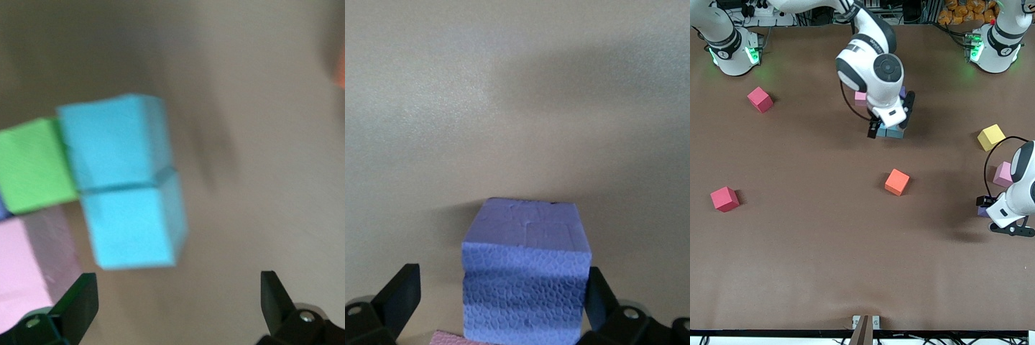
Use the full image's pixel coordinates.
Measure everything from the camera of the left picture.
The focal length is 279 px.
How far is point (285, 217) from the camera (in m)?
0.25
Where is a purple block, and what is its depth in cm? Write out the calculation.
Position in the image: (2, 253)
Opposite edges: (9, 219), (27, 289)
Apparent size = √((27 − 9)² + (289 − 219)²) = 72 px
Actual size ≈ 6.0 cm
Distance from the camera = focal length × actual size ÷ apparent size = 279 × 6.0 ÷ 72 = 23.2 cm
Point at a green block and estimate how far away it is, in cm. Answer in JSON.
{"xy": [28, 172], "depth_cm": 20.3}
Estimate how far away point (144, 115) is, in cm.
19.7
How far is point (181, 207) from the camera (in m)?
0.26
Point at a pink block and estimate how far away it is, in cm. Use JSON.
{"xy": [6, 269], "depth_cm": 22.2}
